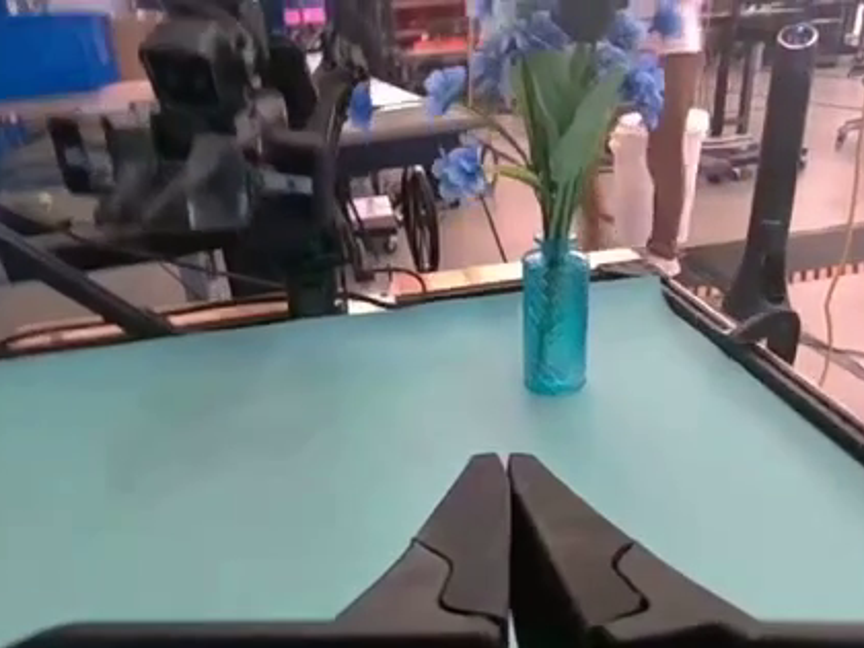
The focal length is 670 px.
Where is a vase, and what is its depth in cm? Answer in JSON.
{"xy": [554, 266], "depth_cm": 51.5}
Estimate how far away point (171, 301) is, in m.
0.80
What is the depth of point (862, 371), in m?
2.24
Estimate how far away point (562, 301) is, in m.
0.53
